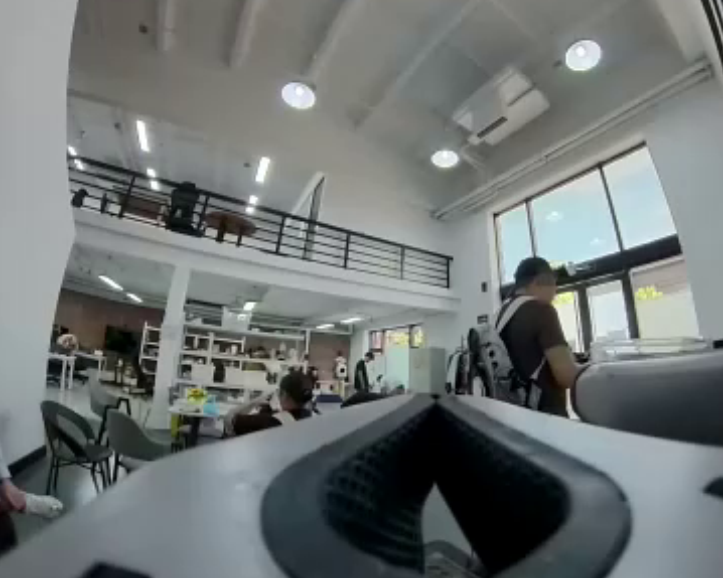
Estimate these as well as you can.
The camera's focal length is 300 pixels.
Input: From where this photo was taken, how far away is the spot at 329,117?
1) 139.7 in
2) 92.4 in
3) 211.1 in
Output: 3
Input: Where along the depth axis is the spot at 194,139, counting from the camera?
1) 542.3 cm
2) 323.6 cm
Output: 1
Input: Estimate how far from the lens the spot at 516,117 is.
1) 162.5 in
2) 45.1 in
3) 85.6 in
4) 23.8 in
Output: 1
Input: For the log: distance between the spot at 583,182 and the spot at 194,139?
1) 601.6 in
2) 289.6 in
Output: 2
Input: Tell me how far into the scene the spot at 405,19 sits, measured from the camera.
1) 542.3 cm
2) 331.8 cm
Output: 2
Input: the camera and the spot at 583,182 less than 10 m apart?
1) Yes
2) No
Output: 1
